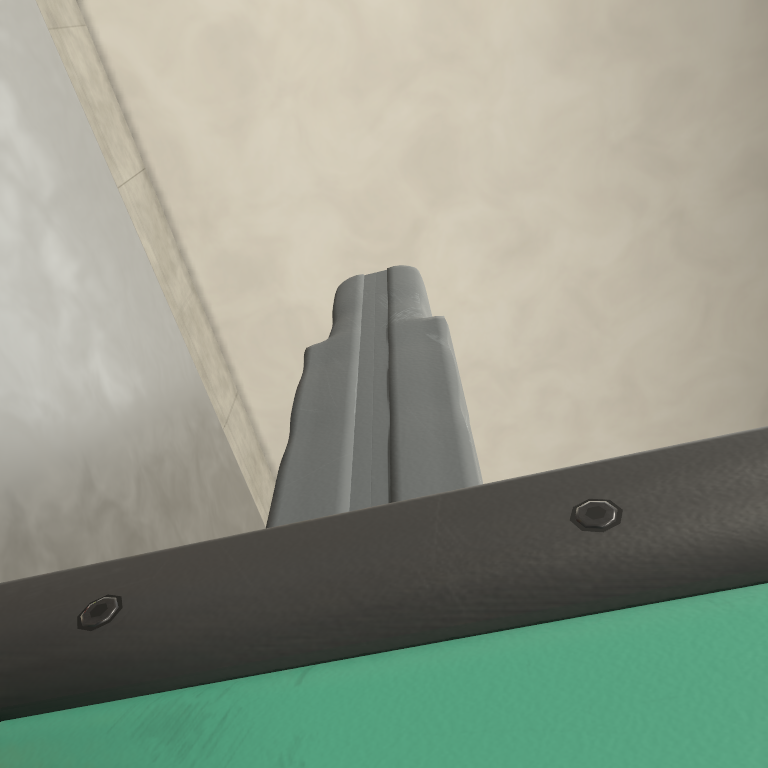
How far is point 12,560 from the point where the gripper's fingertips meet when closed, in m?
0.528

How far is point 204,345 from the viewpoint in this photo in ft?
11.491

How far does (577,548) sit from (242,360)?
375.3 centimetres

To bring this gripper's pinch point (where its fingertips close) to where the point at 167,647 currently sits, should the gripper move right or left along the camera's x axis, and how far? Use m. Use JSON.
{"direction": "left", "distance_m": 0.021}

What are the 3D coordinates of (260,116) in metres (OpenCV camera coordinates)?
(-0.542, -1.175, 3.169)

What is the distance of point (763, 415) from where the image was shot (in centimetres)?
388.7

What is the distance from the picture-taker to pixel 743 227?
3.397m

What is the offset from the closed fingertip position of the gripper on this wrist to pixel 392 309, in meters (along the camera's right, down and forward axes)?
(0.001, 0.002, -0.032)

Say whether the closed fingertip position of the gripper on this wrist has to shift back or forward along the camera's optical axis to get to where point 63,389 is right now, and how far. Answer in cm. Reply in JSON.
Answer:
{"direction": "forward", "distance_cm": 53.0}

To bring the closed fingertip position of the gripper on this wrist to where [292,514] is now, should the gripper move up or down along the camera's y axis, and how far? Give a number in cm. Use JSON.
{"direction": "down", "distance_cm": 3.6}

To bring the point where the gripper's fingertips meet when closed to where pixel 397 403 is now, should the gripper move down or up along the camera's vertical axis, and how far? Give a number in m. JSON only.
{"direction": "down", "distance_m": 0.021}

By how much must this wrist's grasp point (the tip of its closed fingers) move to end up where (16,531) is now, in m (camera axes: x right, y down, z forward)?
(-0.306, 0.140, 0.414)

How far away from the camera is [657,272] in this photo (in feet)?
11.498

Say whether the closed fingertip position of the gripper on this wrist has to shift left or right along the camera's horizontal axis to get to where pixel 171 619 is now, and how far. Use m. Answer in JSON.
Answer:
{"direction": "left", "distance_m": 0.022}

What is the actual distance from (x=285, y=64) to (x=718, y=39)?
5.972 feet

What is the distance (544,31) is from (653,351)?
1.643 metres

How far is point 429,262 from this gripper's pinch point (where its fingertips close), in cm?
335.5

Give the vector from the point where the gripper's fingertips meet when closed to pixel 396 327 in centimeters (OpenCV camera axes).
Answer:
(0.2, 0.7, -4.2)

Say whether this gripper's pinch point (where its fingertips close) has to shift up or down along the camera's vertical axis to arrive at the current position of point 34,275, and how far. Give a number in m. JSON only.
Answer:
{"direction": "up", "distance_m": 0.089}

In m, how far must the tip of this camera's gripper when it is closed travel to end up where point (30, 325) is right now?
0.604
